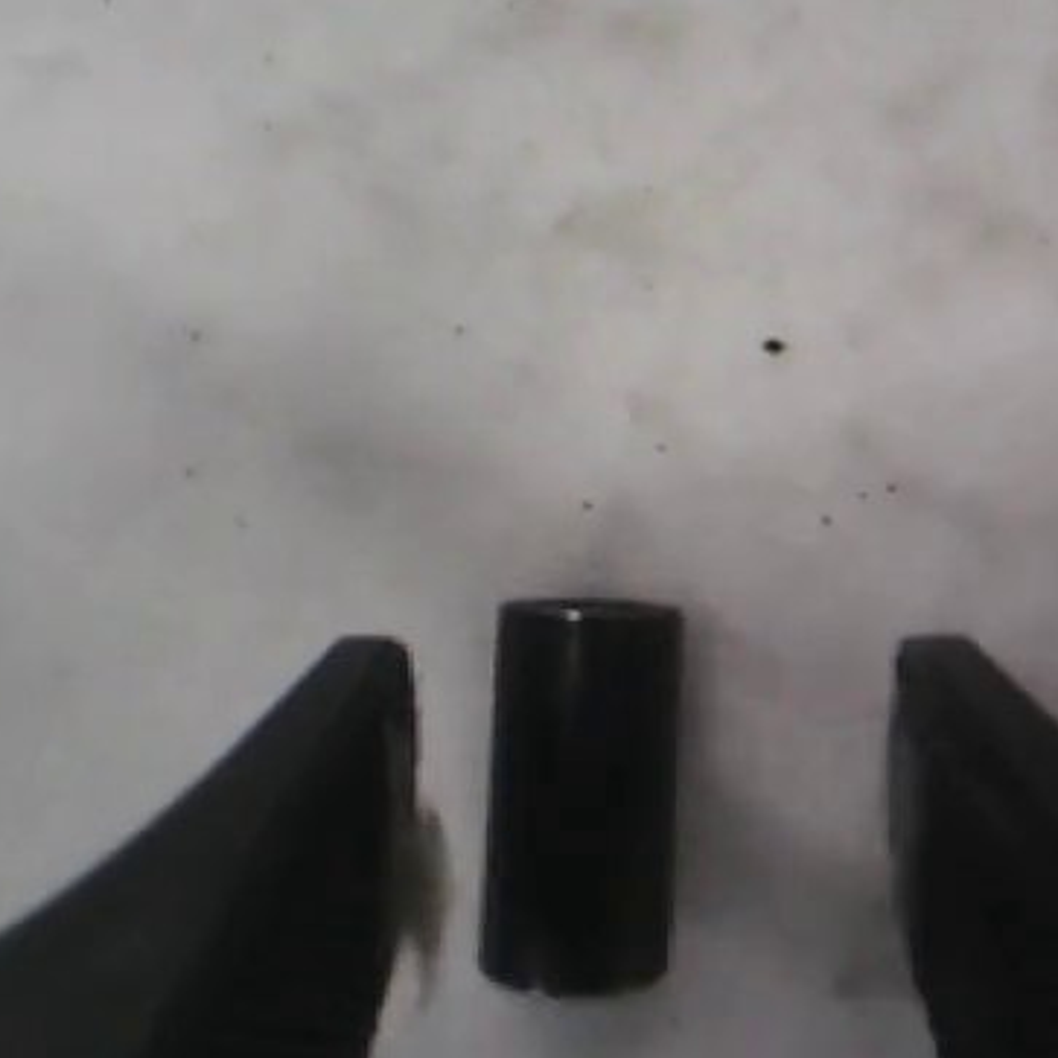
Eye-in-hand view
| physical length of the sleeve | 0.035 m |
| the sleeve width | 0.017 m |
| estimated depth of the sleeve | 0.128 m |
